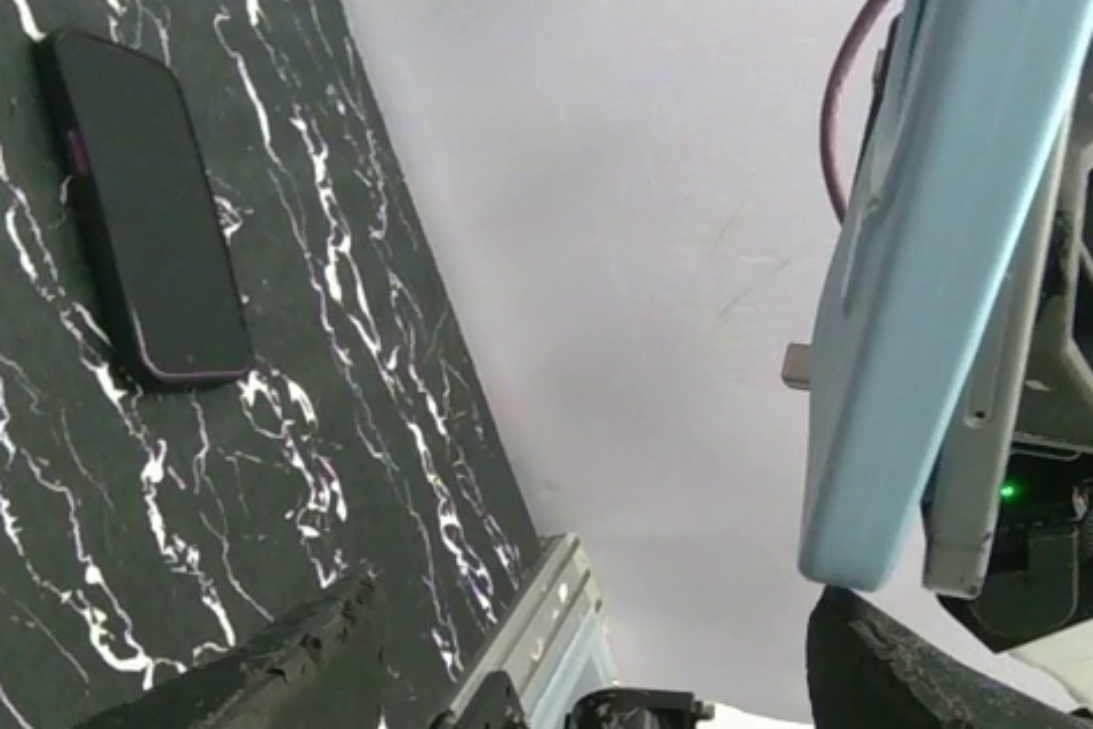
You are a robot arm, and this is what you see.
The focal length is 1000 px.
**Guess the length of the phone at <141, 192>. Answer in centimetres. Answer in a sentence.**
The longest side of the phone at <141, 192> is approximately 15.2 cm.

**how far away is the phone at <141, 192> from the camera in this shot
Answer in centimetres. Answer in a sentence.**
The estimated depth of the phone at <141, 192> from the camera is 42.2 cm.

